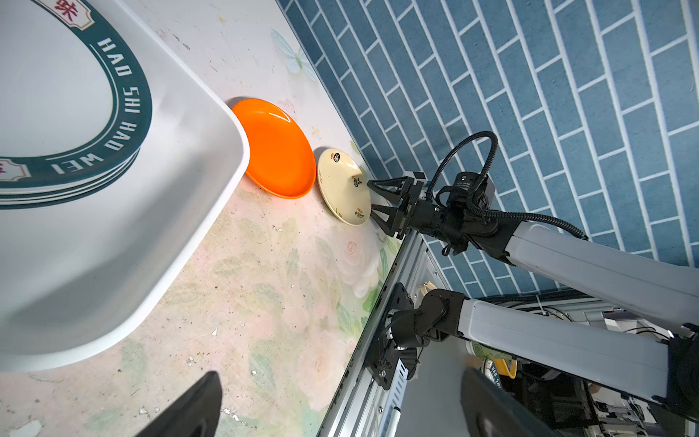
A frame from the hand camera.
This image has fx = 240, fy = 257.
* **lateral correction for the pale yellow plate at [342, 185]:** right
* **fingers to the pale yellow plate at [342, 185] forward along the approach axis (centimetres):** 43
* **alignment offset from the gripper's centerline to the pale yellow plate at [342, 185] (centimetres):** right: 1 / down: 5
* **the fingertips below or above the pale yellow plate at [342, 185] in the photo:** below
